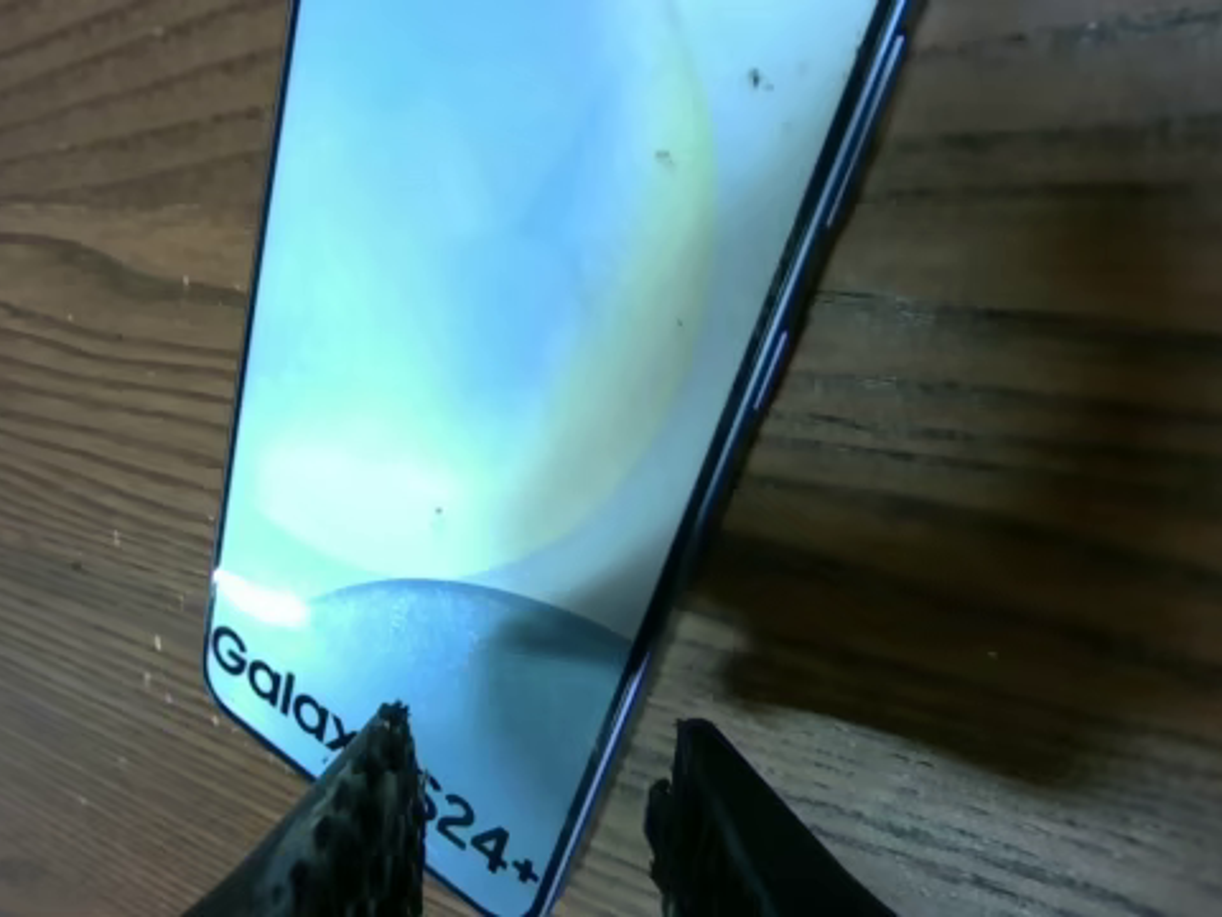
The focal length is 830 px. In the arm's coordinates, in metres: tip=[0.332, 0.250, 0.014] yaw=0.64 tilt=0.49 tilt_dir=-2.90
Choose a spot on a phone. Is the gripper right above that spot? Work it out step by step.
Phone: pixel (566, 164)
Where the gripper would land: (615, 692)
Error right in the picture ≈ -0.007 m
Error up in the picture ≈ 0.066 m
Picture right, in the arm's axes = (cos(yaw), sin(yaw)) = (cos(0.64), sin(0.64)) = (0.802, 0.597)
Picture up, in the arm's axes = (-sin(yaw), cos(yaw)) = (-0.597, 0.802)
Move = error right * picture right + error up * picture up = -0.007 * (0.802, 0.597) + 0.066 * (-0.597, 0.802) = (-0.045, 0.049) m
New position = tip + move = (0.332, 0.250) + (-0.045, 0.049) = (0.287, 0.299) m
Distance to move = sqrt((-0.045)^2 + 0.049^2) = 0.067 m
Lined up (within 0.02 m)? 0.067 >= 0.02, so no
